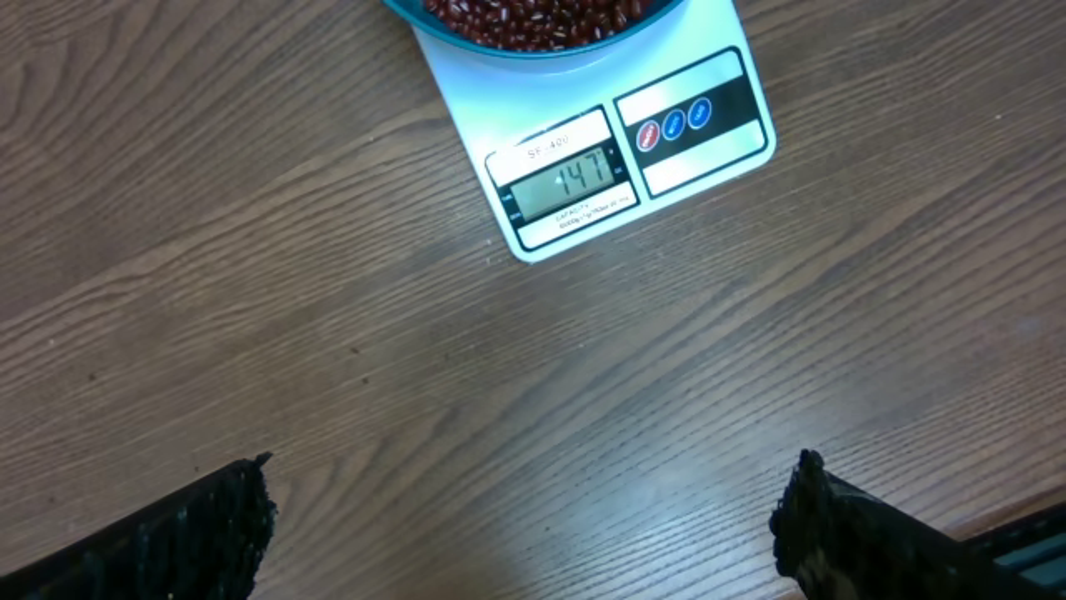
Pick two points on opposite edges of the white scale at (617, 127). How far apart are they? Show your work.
Real size ≈ 15.3 cm
Edges: (468, 151), (743, 33)
Size in the image = sqrt((743 - 468)^2 + (151 - 33)^2) = 299 px
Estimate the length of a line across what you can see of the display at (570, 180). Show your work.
Real size ≈ 5.1 cm
Edges: (518, 203), (607, 164)
Size in the image = sqrt((607 - 518)^2 + (203 - 164)^2) = 97 px
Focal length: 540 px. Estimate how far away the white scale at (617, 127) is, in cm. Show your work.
Depth = focal length * real size / size in the image = 540 * 15.3 / 299 = 27.6 cm
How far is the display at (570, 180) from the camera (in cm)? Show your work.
Depth = focal length * real size / size in the image = 540 * 5.1 / 97 = 28.4 cm
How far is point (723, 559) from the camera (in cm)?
33.0
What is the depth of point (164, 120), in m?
0.308
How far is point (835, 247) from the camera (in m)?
0.305
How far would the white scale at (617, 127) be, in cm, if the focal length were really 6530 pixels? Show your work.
Depth = focal length * real size / size in the image = 6530 * 15.3 / 299 = 334.1 cm
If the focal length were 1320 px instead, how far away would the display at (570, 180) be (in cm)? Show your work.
Depth = focal length * real size / size in the image = 1320 * 5.1 / 97 = 69.4 cm
